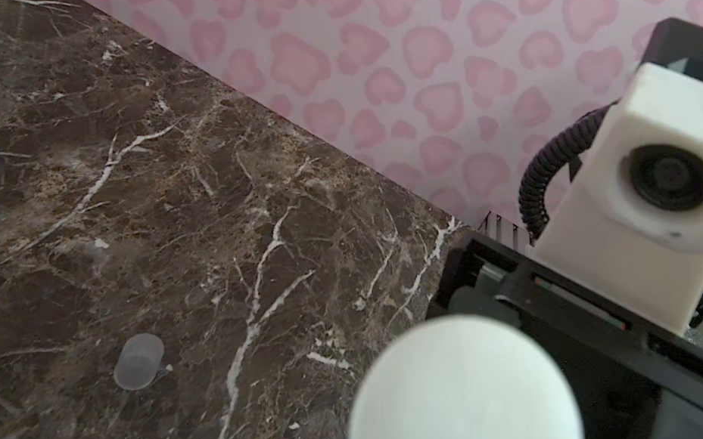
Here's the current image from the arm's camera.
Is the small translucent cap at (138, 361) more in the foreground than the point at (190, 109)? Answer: yes
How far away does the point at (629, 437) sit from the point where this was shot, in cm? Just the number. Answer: 13.2
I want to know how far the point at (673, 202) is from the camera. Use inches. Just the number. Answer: 4.5
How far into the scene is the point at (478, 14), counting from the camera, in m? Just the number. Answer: 0.625
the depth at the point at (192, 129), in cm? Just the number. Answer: 61.4
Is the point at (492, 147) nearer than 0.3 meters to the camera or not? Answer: no
